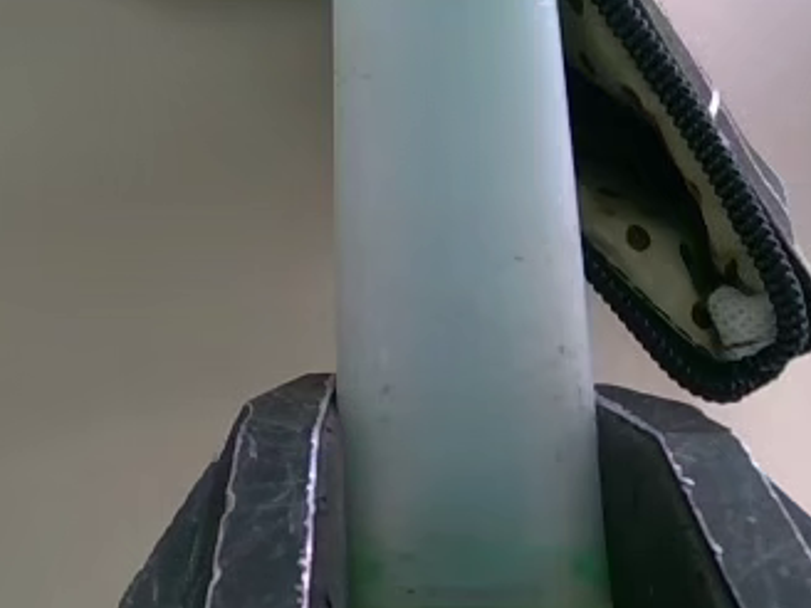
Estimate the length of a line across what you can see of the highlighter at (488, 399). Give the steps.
Physical size ≈ 2.3 cm
Endpoints: (337, 402), (594, 398)
Size in pixels = √((594 − 337)² + (402 − 398)²) = 257 px
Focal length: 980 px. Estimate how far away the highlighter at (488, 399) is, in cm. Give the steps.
Depth = focal length × physical size ÷ size in pixels = 980 × 2.3 ÷ 257 = 8.8 cm
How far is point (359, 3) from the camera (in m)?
0.10
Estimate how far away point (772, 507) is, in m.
0.07
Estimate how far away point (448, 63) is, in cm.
9.3
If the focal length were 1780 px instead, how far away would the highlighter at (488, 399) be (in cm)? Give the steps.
Depth = focal length × physical size ÷ size in pixels = 1780 × 2.3 ÷ 257 = 15.9 cm
